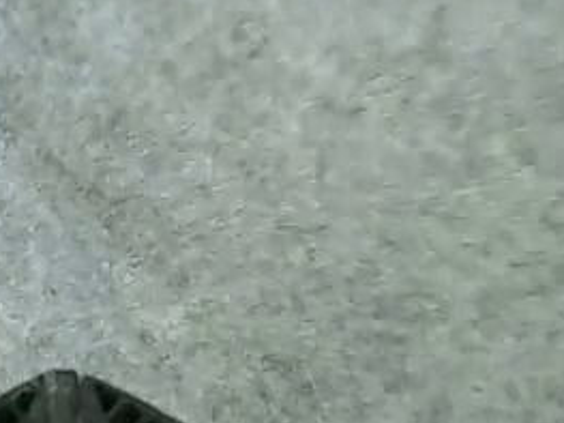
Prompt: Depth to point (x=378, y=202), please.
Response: About 0.227 m from the camera.

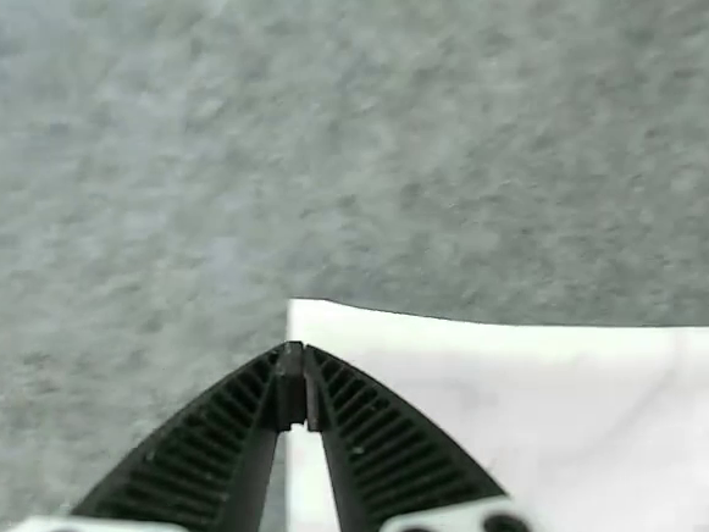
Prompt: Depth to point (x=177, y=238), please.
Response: About 0.140 m from the camera.

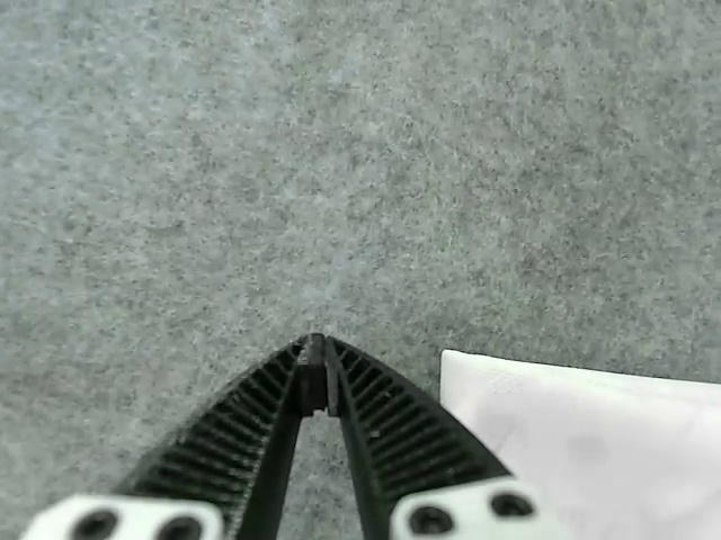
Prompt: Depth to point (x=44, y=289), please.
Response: About 0.150 m from the camera.

